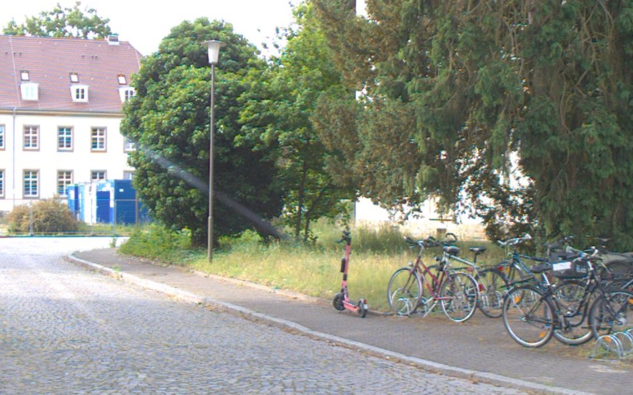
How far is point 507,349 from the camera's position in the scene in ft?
40.5

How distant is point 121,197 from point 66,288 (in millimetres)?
45086

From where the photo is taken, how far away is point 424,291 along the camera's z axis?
634 inches

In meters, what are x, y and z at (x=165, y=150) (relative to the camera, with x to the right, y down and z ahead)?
(-4.16, -1.24, 29.69)

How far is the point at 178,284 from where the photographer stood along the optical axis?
2256 cm

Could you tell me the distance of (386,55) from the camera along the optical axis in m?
24.2

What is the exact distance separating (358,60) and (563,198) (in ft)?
19.2

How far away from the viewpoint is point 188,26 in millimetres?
32373

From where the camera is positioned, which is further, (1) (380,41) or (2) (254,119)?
(2) (254,119)

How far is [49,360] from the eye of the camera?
430 inches

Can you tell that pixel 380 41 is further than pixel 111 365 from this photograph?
Yes

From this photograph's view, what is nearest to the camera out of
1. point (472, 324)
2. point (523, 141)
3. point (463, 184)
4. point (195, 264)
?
point (472, 324)

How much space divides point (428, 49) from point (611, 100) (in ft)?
15.8

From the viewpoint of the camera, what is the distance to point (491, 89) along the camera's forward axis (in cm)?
2065

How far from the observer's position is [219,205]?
99.1 ft

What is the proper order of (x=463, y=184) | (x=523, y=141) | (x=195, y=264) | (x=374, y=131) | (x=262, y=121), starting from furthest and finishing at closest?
(x=262, y=121) > (x=195, y=264) > (x=463, y=184) > (x=374, y=131) > (x=523, y=141)

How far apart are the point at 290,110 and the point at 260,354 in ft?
57.1

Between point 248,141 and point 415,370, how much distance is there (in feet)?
61.6

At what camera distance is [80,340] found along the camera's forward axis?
13014 millimetres

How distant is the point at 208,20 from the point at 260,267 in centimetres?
1122

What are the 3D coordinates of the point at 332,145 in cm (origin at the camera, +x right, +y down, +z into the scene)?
(41, -125, 2753)

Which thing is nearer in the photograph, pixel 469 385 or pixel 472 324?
pixel 469 385

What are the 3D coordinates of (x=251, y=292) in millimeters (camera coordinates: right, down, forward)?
(-1249, 1730, 20766)
